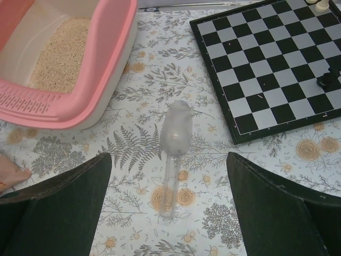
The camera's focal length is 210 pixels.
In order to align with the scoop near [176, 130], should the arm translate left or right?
My answer: right.
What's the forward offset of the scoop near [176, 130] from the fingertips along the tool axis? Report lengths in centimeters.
17.3 centimeters ahead.
